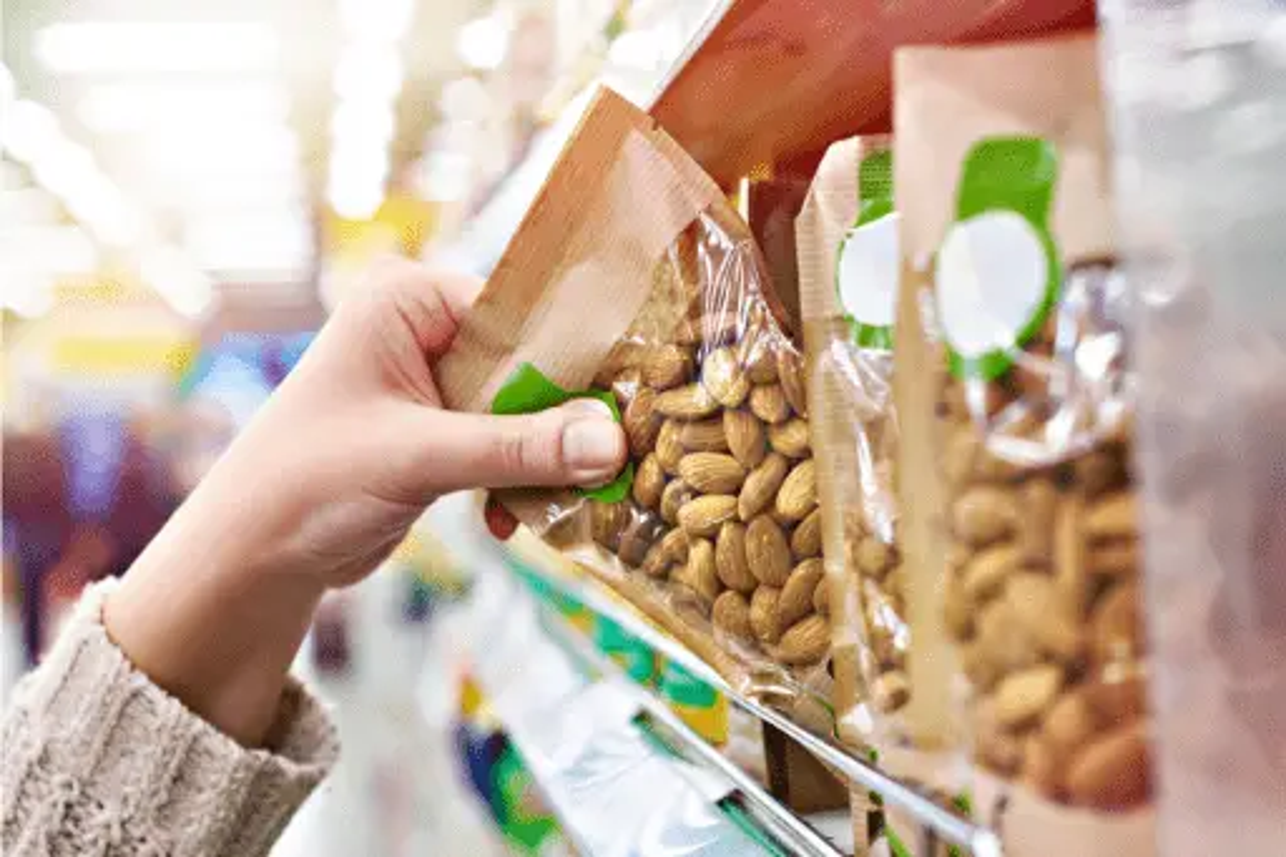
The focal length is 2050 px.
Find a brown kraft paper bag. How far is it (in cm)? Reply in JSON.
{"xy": [674, 393], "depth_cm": 70.5}
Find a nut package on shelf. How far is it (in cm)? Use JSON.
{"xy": [1023, 420], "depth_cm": 49.6}
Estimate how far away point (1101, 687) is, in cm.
47.8
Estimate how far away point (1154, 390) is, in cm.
45.9
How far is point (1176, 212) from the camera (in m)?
0.454
